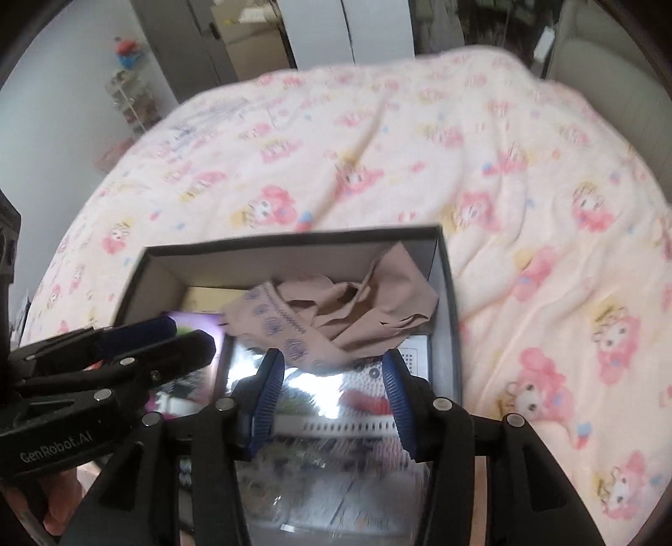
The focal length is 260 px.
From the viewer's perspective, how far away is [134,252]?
0.383 m

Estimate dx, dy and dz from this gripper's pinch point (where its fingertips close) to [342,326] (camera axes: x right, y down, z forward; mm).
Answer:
(8, -6, 76)

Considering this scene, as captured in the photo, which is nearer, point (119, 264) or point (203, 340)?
point (203, 340)

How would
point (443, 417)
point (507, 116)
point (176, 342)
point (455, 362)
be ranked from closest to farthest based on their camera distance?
point (443, 417) < point (176, 342) < point (455, 362) < point (507, 116)

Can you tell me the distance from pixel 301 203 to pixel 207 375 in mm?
253

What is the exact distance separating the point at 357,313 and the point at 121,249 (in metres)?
0.492

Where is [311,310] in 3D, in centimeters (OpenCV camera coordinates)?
(-1.7, 1.8, 21.0)

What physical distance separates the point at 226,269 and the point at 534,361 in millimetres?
308

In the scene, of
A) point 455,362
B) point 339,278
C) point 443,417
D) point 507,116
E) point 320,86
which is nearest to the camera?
point 443,417

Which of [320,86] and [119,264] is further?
[320,86]

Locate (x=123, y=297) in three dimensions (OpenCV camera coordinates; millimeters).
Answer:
(-214, 10, 204)

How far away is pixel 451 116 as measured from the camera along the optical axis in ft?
1.327

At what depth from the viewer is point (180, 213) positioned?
1.324 ft

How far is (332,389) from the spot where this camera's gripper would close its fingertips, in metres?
0.076

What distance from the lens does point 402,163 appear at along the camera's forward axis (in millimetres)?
350

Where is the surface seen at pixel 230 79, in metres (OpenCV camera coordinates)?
(-0.893, -1.831, 1.599)

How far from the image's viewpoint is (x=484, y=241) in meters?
0.262

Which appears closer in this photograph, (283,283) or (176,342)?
(176,342)

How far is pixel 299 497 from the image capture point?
0.146 m

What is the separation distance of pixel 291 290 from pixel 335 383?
0.096 metres

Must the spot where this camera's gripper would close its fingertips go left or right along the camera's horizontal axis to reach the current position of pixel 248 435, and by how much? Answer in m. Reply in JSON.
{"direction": "left", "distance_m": 0.027}

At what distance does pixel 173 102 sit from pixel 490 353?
10.159 feet

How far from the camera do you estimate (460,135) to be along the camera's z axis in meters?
0.368

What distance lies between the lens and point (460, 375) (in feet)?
0.401

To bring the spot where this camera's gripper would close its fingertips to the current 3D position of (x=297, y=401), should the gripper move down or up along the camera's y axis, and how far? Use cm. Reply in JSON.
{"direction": "down", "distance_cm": 5.4}

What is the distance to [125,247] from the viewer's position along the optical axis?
39.4 centimetres
